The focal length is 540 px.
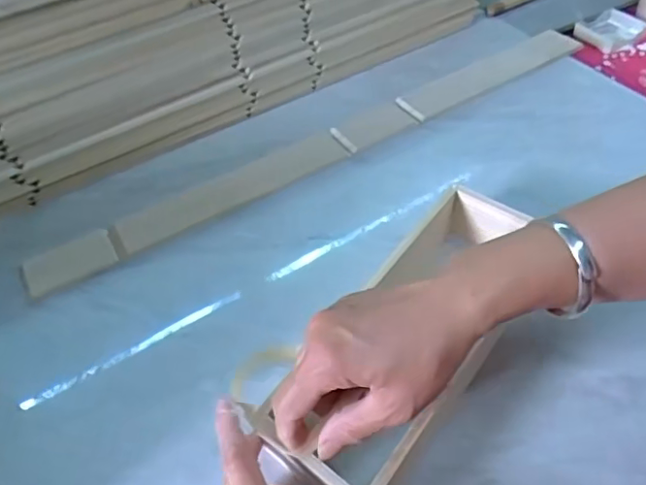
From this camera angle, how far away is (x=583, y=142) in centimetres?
61.7

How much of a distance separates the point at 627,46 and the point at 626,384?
0.568 metres

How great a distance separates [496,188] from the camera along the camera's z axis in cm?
58.7

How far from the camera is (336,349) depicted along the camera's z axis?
29.7 cm

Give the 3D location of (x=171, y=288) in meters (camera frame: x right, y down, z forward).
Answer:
(-0.147, 0.045, 0.528)

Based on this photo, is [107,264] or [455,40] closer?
[107,264]

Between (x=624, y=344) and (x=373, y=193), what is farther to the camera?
(x=373, y=193)

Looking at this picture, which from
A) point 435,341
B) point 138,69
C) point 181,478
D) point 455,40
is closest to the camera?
point 435,341

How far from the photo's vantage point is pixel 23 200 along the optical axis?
624mm

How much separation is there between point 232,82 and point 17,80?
0.774 feet

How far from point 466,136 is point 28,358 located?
0.517m

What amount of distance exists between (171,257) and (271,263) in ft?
0.339

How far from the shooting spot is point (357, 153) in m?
0.636

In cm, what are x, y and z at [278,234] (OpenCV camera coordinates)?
(-4.6, -0.9, 56.4)

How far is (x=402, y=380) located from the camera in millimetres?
291

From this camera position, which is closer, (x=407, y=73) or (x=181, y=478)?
(x=181, y=478)

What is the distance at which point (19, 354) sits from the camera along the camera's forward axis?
1.626 ft

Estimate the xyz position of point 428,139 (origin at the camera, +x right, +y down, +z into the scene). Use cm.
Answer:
(12.4, -12.2, 64.3)

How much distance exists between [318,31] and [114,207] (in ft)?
1.111

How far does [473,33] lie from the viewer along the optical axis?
0.801 m

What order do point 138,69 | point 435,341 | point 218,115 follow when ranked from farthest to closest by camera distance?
point 218,115
point 138,69
point 435,341

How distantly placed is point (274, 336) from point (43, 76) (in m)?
0.366

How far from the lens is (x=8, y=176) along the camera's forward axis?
1.956 feet
